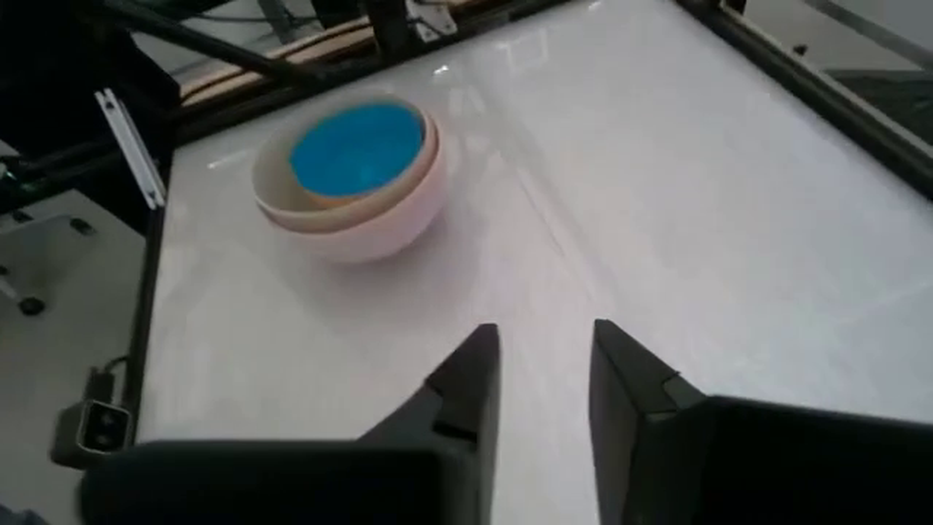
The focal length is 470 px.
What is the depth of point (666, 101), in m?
0.55
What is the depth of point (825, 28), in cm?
179.3
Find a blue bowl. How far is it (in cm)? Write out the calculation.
Pixel: (357, 146)
Endpoints: (297, 180), (421, 118)
Apparent size = √((421 - 297)² + (180 - 118)²) = 139 px
Physical size ≈ 13.7 cm
Depth = focal length × physical size / apparent size = 470 × 13.7 / 139 = 46.3 cm
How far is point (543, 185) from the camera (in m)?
0.52
